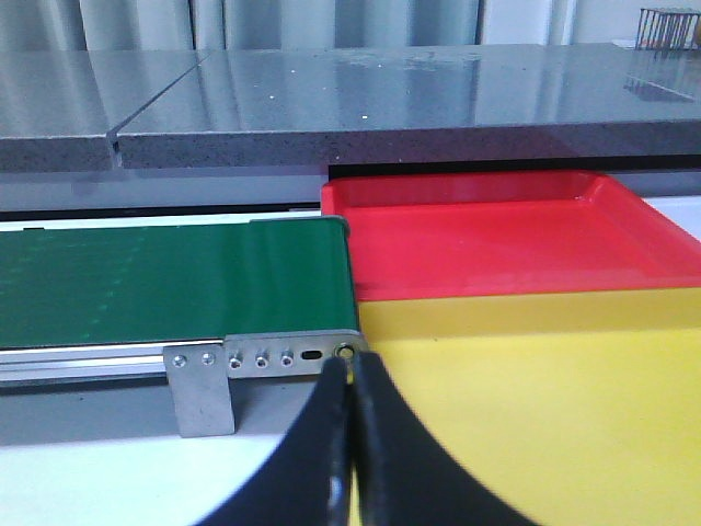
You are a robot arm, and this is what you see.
What is the current distance between the fingertips and the yellow tray at (x=563, y=397) (cm)? Reply in plain English.
=> approx 27.9 cm
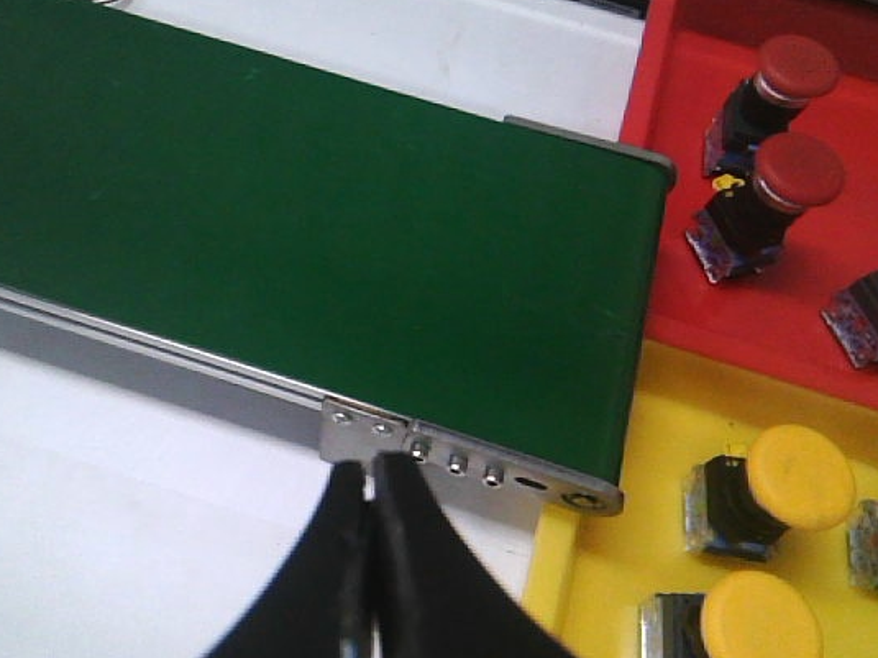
What is the current distance between the fingertips and the red button at (x=800, y=66) (cm)? Reply in plain English.
=> approx 35.7 cm
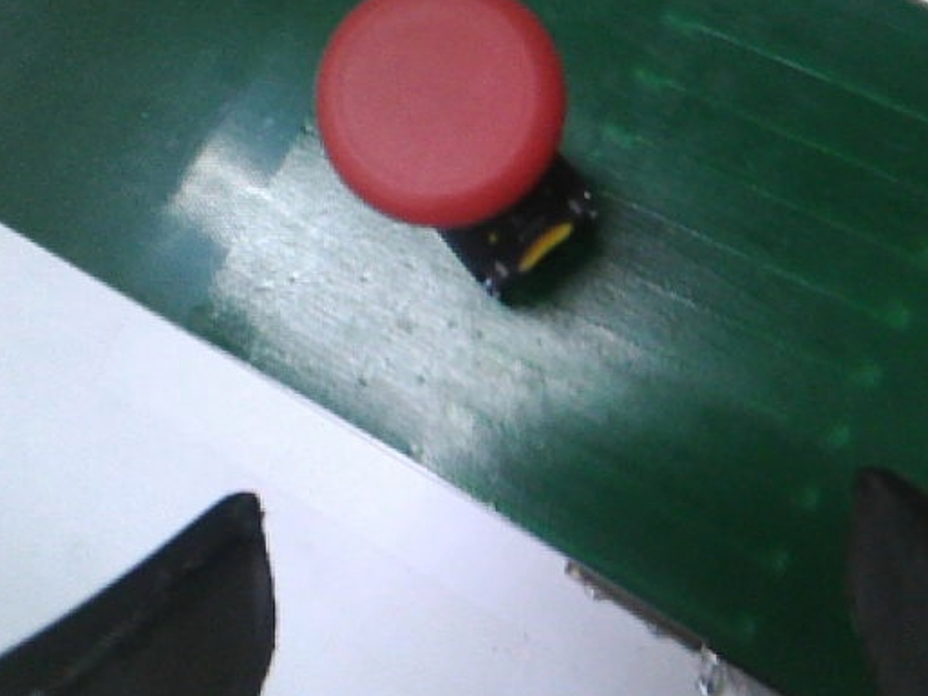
What is the current distance between the fingertips and the red button at (x=440, y=76) (cm)? Reply in plain English.
=> approx 7.6 cm
